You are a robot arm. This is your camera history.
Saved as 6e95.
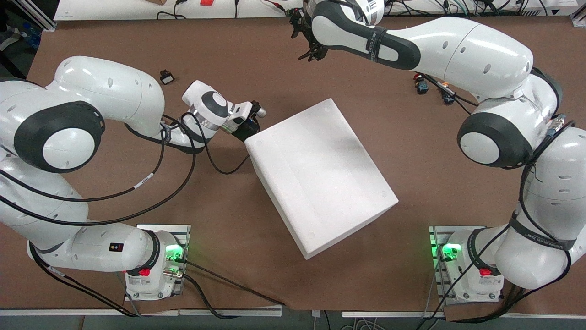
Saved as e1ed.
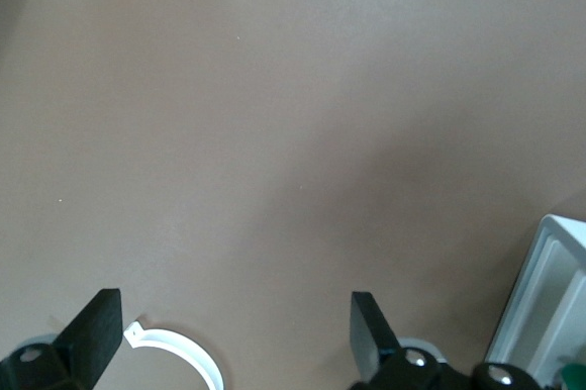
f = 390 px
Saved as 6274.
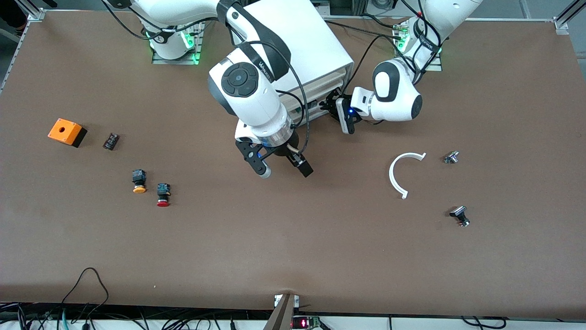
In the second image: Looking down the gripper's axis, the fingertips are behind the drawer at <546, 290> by 159 mm.
